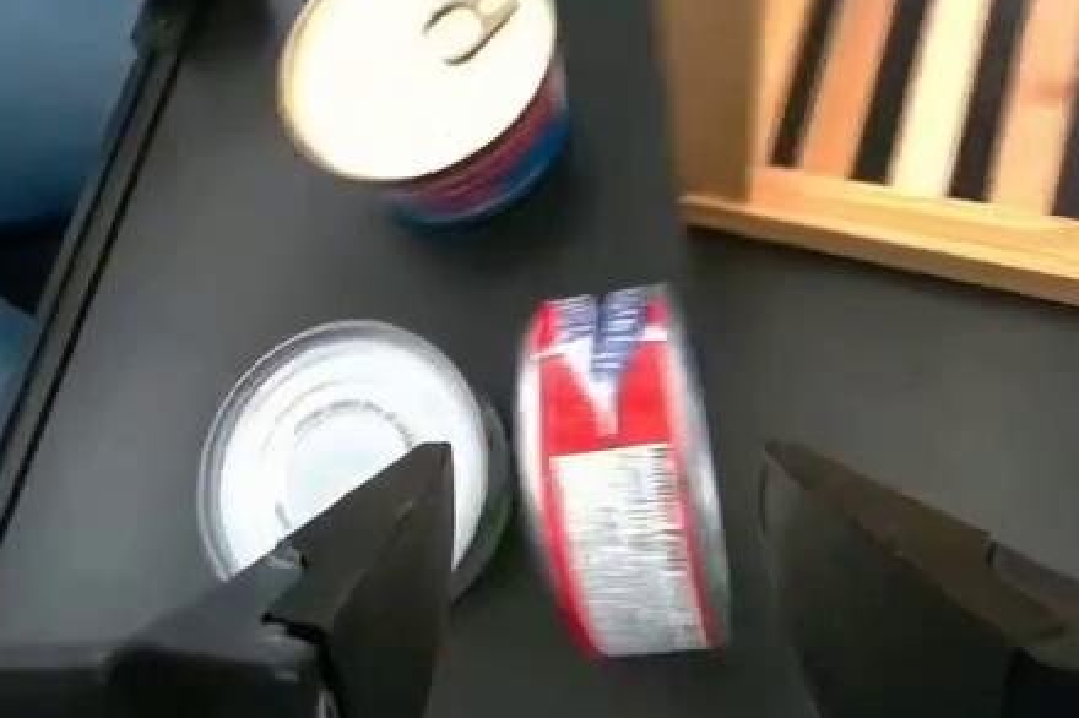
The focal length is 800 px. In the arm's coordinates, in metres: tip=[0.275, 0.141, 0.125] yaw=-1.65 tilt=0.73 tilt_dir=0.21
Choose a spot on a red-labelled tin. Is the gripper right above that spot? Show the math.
Red-labelled tin: at (626, 491)
Where the gripper would land: (641, 519)
Error right in the image ≈ -0.002 m
Error up in the image ≈ 0.005 m
Image right, in the arm's axes = (cos(yaw), sin(yaw)) = (cos(-1.65), sin(-1.65)) = (-0.079, -0.997)
Image up, in the arm's axes = (-sin(yaw), cos(yaw)) = (0.997, -0.079)
Move = error right × image right + error up × image up = -0.002 × (-0.079, -0.997) + 0.005 × (0.997, -0.079) = (0.005, 0.002) m
Goal = tip + move = (0.275, 0.141) + (0.005, 0.002) = (0.280, 0.143) m
Distance to move = √(0.005² + 0.002²) = 0.005 m
Lined up (within 0.02 m)? 0.005 < 0.02, so yes
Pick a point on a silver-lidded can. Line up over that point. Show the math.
Silver-lidded can: at (346, 454)
Where the gripper would land: (641, 519)
Error right in the image ≈ -0.085 m
Error up in the image ≈ 0.025 m
Image right, in the arm's axes = (cos(yaw), sin(yaw)) = (cos(-1.65), sin(-1.65)) = (-0.079, -0.997)
Image up, in the arm's axes = (-sin(yaw), cos(yaw)) = (0.997, -0.079)
Move = error right × image right + error up × image up = -0.085 × (-0.079, -0.997) + 0.025 × (0.997, -0.079) = (0.032, 0.083) m
Goal = tip + move = (0.275, 0.141) + (0.032, 0.083) = (0.307, 0.224) m
Distance to move = √(0.032² + 0.083²) = 0.089 m
Lined up before moving (within 0.02 m)? 0.089 ≥ 0.02, so no
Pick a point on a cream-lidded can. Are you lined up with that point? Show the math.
Cream-lidded can: at (435, 60)
Where the gripper would land: (641, 519)
Error right in the image ≈ -0.057 m
Error up in the image ≈ 0.137 m
Image right, in the arm's axes = (cos(yaw), sin(yaw)) = (cos(-1.65), sin(-1.65)) = (-0.079, -0.997)
Image up, in the arm's axes = (-sin(yaw), cos(yaw)) = (0.997, -0.079)
Move = error right × image right + error up × image up = -0.057 × (-0.079, -0.997) + 0.137 × (0.997, -0.079) = (0.141, 0.046) m
Goal = tip + move = (0.275, 0.141) + (0.141, 0.046) = (0.416, 0.187) m
Distance to move = √(0.141² + 0.046²) = 0.148 m
Lined up (within 0.02 m)? 0.148 ≥ 0.02, so no
